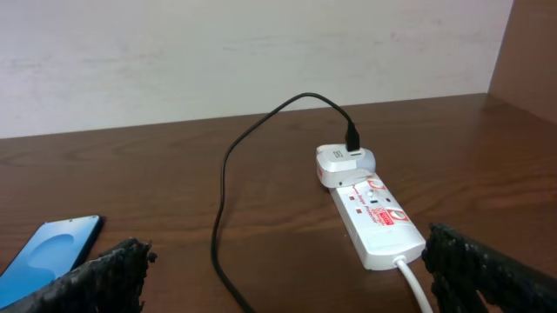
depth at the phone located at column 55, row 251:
0.305 m
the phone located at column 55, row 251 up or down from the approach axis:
Down
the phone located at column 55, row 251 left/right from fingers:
Left: 0.242 m
